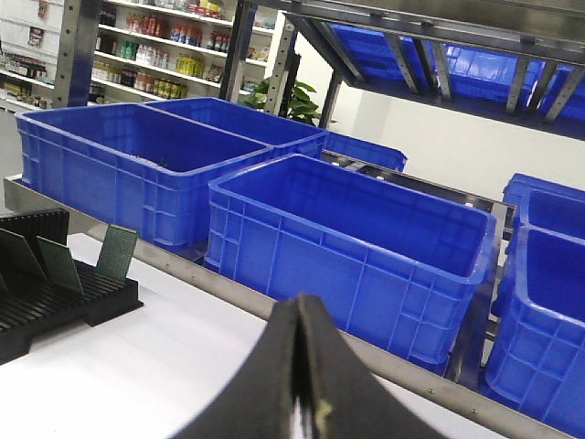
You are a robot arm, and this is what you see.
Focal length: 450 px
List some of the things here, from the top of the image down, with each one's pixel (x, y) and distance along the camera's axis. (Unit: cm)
- blue plastic bin: [370, 50]; 205.8 cm
- blue plastic bin: [285, 135]; 132.9 cm
- blue plastic bin: [368, 152]; 225.7 cm
- blue plastic bin: [148, 171]; 76.0 cm
- blue plastic bin: [514, 191]; 171.2 cm
- blue plastic bin: [398, 269]; 60.6 cm
- blue plastic bin: [536, 364]; 55.9 cm

